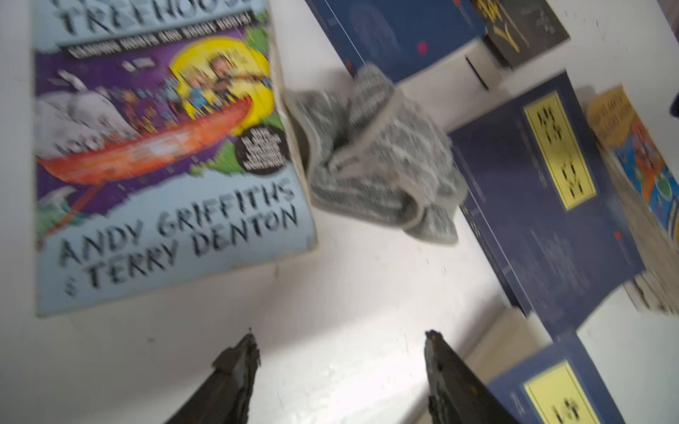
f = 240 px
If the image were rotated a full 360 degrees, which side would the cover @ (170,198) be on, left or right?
left

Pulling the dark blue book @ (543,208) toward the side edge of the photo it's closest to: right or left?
right

